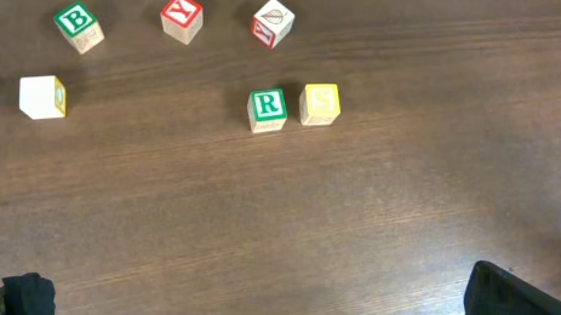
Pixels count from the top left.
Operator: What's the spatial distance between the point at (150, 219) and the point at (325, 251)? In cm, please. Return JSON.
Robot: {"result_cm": 16.0}
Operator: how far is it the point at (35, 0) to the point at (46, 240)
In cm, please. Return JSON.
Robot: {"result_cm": 24.4}
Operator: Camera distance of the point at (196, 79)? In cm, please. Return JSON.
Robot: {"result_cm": 38.6}
